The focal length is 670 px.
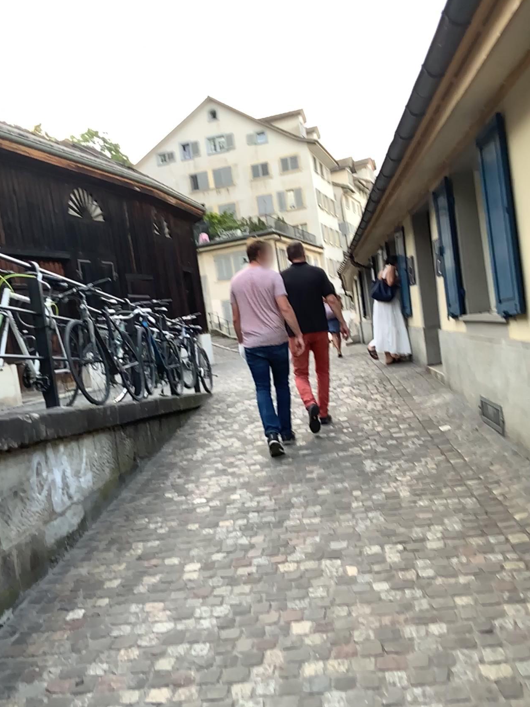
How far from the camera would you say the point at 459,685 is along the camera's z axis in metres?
2.32

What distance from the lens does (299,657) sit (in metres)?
2.63

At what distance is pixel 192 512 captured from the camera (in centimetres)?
457

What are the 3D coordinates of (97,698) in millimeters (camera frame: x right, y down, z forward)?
(-635, 1308, 2552)

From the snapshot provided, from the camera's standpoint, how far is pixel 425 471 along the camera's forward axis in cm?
473

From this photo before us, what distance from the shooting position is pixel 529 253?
12.9 ft

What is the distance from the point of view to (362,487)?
15.1 feet

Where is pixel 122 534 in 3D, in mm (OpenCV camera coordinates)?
(-908, 1154, 4299)

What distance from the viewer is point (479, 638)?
8.47 feet

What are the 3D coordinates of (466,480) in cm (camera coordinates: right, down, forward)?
(132, 83, 438)

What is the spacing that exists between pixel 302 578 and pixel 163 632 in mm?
733

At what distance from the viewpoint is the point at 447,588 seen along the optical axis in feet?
9.88

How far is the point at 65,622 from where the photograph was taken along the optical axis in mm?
3199

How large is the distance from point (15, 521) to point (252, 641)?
1.51m

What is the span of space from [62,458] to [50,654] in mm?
1541

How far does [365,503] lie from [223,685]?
1966 mm
